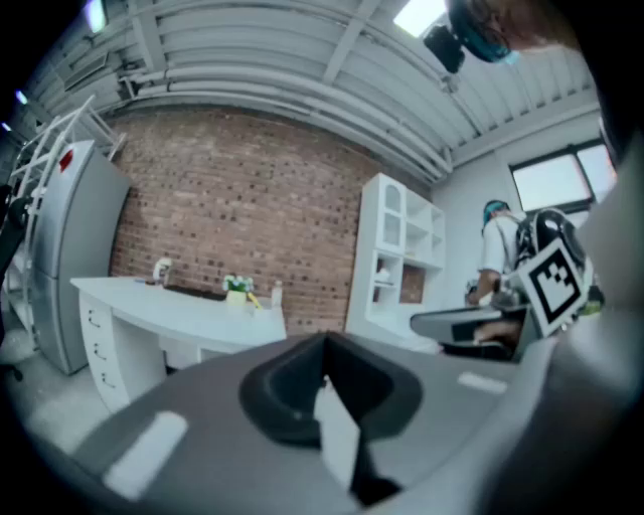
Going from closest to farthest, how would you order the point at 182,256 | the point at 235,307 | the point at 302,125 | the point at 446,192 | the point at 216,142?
the point at 235,307
the point at 182,256
the point at 216,142
the point at 302,125
the point at 446,192

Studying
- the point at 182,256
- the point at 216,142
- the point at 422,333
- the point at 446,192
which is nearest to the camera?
the point at 422,333

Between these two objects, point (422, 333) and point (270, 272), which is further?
point (270, 272)

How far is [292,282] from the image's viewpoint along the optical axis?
1.122 metres

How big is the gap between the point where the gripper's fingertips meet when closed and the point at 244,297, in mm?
949

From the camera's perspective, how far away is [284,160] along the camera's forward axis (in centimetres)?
115.0

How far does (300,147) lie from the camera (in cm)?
120.9

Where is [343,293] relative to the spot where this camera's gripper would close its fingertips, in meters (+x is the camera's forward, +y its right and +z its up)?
(1.153, 0.167, -0.247)

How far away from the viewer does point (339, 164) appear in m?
1.338

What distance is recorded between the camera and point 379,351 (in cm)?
7.2

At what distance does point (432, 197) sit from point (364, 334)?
2.023m

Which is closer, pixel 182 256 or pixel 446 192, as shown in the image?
pixel 182 256

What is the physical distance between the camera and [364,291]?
41.51 inches

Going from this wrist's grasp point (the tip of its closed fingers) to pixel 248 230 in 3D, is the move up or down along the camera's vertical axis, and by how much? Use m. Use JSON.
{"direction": "up", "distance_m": 0.252}

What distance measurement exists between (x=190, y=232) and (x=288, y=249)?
29.24 inches

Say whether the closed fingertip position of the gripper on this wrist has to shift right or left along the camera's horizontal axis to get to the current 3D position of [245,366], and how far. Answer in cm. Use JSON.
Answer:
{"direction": "left", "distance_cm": 4.2}

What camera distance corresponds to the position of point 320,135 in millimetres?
1293

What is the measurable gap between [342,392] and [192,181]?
147.3cm

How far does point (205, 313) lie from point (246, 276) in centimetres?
44.7

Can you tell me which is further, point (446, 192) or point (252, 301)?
point (446, 192)

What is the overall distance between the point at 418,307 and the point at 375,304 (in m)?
0.592

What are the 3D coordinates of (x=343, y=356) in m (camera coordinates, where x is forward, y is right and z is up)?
(0.083, 0.013, -0.061)

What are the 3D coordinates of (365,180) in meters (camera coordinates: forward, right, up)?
(1.434, 0.440, 0.801)

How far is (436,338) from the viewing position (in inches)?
5.15

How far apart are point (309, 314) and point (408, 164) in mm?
2112

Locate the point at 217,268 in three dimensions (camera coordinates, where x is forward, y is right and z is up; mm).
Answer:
(943, -741, -71)

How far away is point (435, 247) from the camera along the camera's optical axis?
1.415 meters
